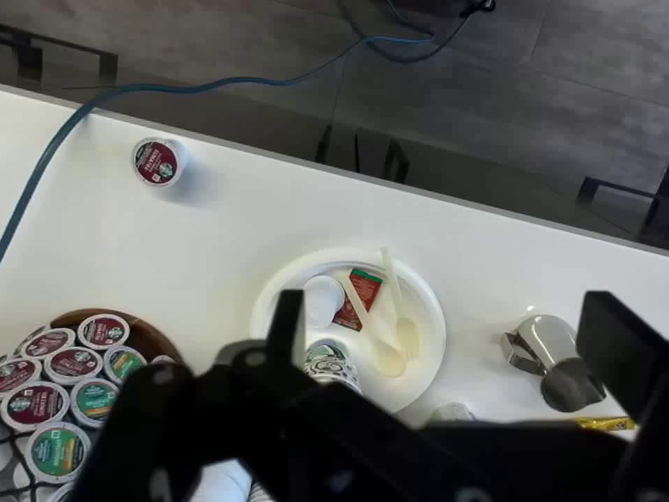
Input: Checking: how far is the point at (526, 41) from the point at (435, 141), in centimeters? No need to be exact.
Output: around 33 centimeters
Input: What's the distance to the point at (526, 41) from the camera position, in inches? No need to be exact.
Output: around 51 inches
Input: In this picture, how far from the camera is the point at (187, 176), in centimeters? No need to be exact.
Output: around 55 centimeters
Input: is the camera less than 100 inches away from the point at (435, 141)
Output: yes
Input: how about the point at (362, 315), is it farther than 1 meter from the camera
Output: no
